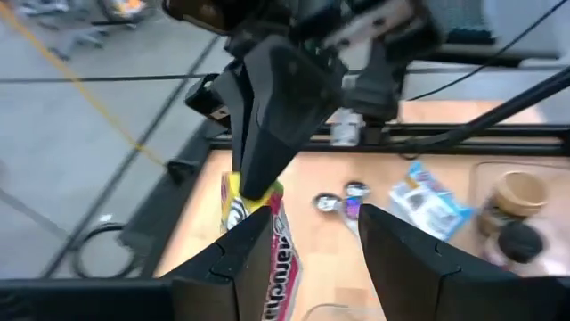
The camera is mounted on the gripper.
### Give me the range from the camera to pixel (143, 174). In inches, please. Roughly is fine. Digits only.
73

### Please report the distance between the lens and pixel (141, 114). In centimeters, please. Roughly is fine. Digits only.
234

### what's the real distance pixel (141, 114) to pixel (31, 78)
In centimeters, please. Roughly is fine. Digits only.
161

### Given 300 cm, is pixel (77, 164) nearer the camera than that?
yes

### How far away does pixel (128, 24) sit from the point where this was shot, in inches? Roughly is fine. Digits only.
142

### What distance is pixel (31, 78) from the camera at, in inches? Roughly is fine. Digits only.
115

